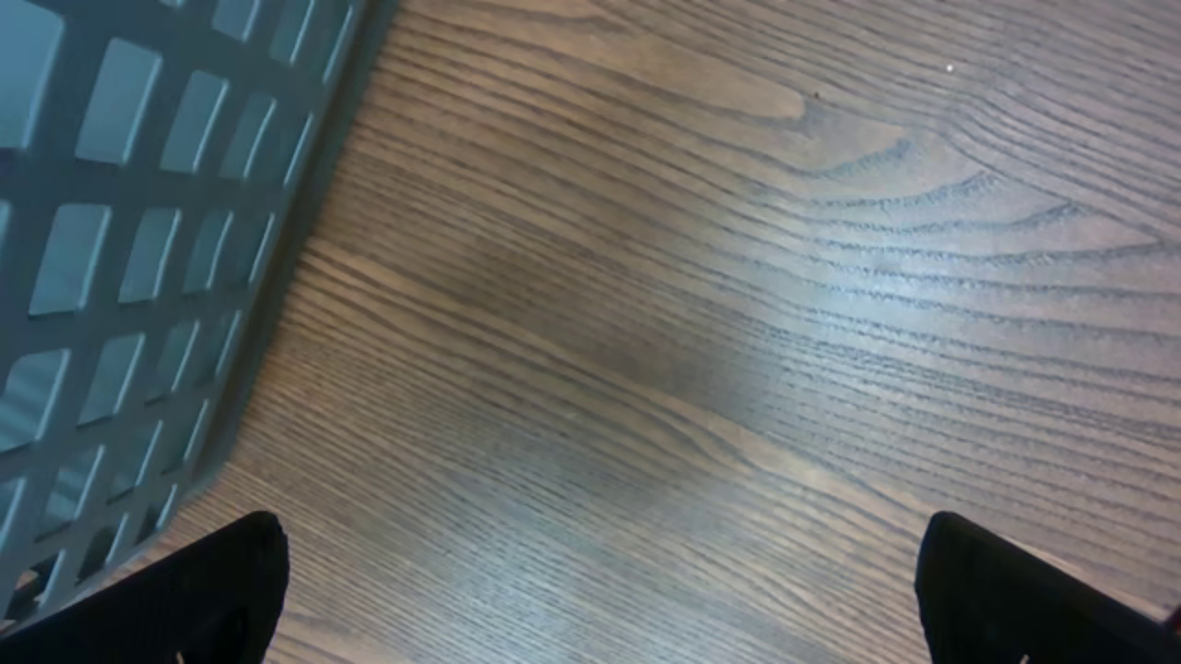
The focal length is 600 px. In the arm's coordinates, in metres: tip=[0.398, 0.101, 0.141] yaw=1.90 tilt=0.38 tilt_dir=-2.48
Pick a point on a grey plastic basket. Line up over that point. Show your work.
Grey plastic basket: pixel (178, 100)
Where the gripper would land: (639, 382)
Error right in the picture: about -0.107 m
Error up in the picture: about 0.084 m
Picture right, in the arm's axes = (cos(yaw), sin(yaw)) = (cos(1.90), sin(1.90)) = (-0.323, 0.946)
Picture up, in the arm's axes = (-sin(yaw), cos(yaw)) = (-0.946, -0.323)
Move = error right * picture right + error up * picture up = -0.107 * (-0.323, 0.946) + 0.084 * (-0.946, -0.323) = (-0.045, -0.128) m
New position = tip + move = (0.398, 0.101) + (-0.045, -0.128) = (0.353, -0.027) m
Length of the move = sqrt((-0.045)^2 + (-0.128)^2) = 0.136 m
Lined up already (within 0.02 m)? 0.136 >= 0.02, so no
